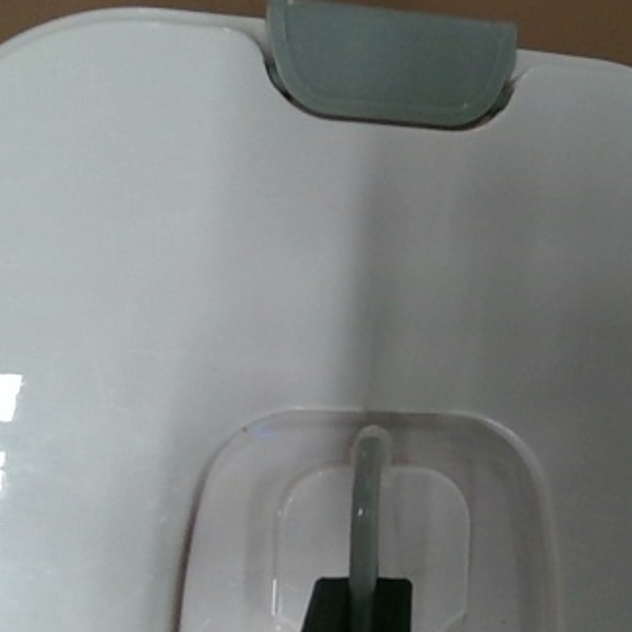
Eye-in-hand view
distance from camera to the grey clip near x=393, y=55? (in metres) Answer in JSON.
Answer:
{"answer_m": 0.209}
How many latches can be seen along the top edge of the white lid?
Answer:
Just one
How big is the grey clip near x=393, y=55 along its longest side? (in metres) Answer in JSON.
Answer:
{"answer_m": 0.068}
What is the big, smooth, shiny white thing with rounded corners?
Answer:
It looks like the plastic lid of a container.
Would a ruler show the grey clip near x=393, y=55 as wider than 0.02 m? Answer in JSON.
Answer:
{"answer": true}
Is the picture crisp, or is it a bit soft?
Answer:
A bit soft and grainy
